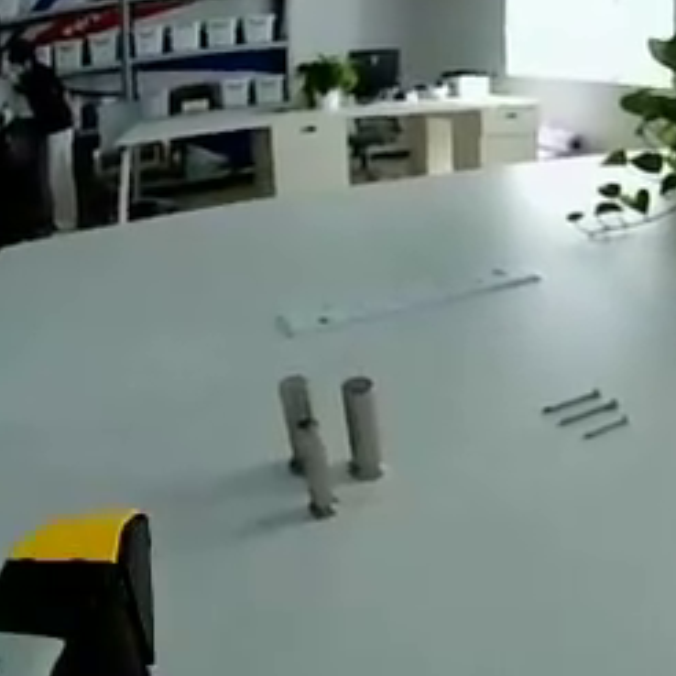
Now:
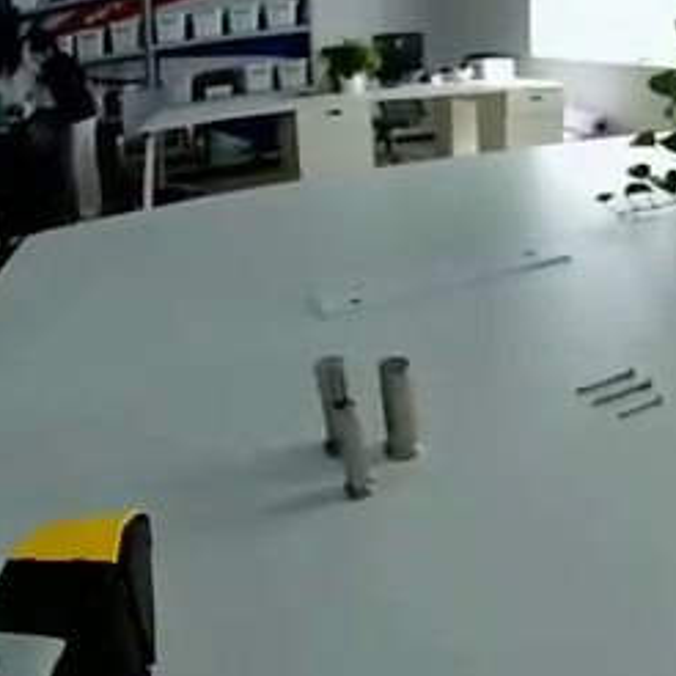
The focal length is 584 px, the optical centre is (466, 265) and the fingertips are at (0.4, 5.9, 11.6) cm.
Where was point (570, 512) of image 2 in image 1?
[535, 532]
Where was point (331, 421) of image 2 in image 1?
[295, 441]
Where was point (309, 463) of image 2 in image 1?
[274, 481]
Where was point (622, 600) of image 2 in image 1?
[588, 620]
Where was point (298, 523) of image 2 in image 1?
[265, 540]
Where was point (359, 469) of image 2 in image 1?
[323, 488]
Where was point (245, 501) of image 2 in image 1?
[212, 519]
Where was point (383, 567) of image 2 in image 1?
[358, 580]
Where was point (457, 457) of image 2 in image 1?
[424, 476]
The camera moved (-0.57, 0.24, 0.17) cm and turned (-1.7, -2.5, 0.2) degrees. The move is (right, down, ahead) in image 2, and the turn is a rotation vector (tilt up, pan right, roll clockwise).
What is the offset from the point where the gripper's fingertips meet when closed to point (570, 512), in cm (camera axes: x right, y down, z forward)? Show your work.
Same point in image 1: (535, 532)
Lens distortion: too large to triangulate
Depth ≈ 30.4 cm
Right of the camera ≈ 5.8 cm
Down from the camera ≈ 13.9 cm
From the fingertips = (right, down, depth) − fingertips = (5.8, 13.9, 30.4) − (0.4, 5.9, 11.6) = (5.4, 8.0, 18.8) cm
Would closing now pinch that exact spot? no
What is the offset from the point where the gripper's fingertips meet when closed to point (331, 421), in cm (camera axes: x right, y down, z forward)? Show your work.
Same point in image 1: (295, 441)
Lens distortion: too large to triangulate
Depth ≈ 34.7 cm
Right of the camera ≈ -8.4 cm
Down from the camera ≈ 9.7 cm
From the fingertips = (right, down, depth) − fingertips = (-8.4, 9.7, 34.7) − (0.4, 5.9, 11.6) = (-8.8, 3.8, 23.1) cm
Would closing now pinch that exact spot? no
